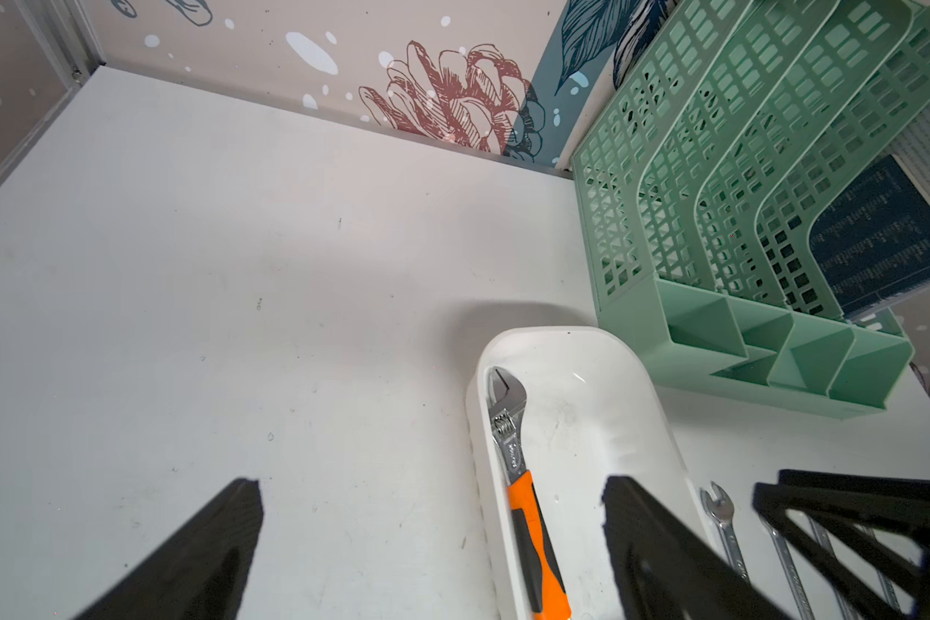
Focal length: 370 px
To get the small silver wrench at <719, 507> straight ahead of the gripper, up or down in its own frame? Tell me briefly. Go down.
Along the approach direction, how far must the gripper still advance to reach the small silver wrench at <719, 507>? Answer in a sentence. The forward offset of the small silver wrench at <719, 507> from the gripper's fingertips along the gripper's pointing direction is 16.3 cm.
